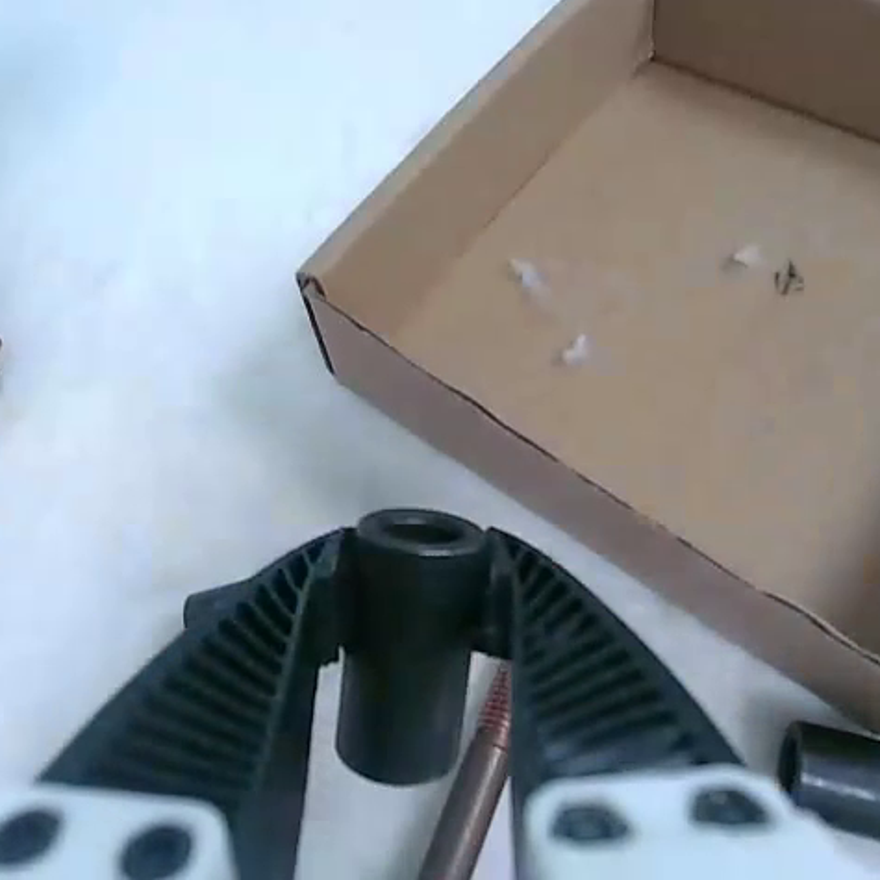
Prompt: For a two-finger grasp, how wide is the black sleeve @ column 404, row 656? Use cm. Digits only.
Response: 1.8

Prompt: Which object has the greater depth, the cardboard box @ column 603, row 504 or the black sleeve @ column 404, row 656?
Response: cardboard box

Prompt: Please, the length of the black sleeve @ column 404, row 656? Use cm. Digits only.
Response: 4.0

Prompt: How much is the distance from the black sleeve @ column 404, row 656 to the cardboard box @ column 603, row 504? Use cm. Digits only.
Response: 6.1

